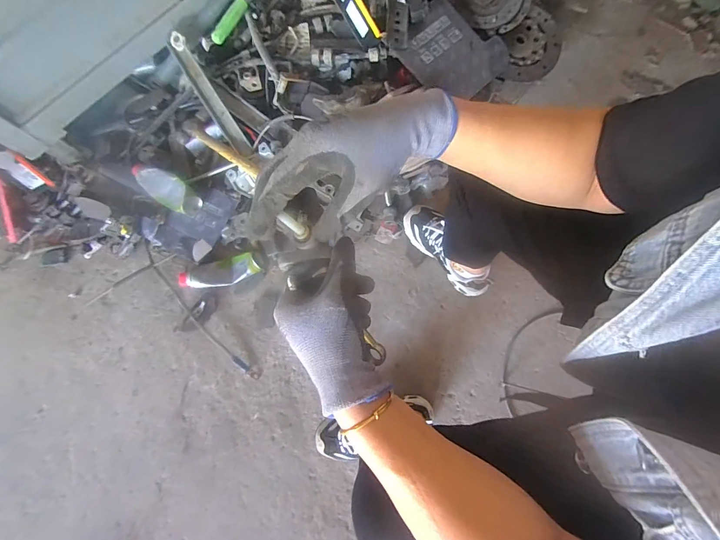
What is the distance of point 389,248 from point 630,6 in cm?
106.3

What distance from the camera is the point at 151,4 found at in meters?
0.76

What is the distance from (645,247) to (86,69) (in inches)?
42.36

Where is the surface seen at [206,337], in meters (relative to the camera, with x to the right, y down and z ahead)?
(-0.373, 0.163, 0.805)

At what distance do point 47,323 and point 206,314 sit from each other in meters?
0.39

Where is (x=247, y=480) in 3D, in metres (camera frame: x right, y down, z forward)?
(-0.251, 0.468, 0.738)

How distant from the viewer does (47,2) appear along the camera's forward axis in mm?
647

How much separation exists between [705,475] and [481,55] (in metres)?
0.93

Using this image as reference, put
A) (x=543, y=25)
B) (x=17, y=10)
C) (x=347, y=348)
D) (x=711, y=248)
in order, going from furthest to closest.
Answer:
(x=543, y=25), (x=17, y=10), (x=347, y=348), (x=711, y=248)

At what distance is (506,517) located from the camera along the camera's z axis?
243 millimetres

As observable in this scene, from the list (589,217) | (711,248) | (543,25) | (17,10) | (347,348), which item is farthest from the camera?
(543,25)

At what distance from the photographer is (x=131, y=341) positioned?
810 mm

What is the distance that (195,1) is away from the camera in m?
0.82

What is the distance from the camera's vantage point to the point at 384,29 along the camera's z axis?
77.0 centimetres

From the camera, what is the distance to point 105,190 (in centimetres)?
82.7

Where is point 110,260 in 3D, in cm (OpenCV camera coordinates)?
(-64.0, -2.5, 85.0)

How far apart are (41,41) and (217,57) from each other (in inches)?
13.53

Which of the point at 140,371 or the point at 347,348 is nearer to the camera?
the point at 347,348

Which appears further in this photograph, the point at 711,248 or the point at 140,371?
the point at 140,371

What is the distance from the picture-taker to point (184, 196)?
2.543 ft

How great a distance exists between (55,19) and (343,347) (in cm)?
92.8

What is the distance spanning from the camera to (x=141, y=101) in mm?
891

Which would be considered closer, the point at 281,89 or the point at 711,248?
the point at 711,248
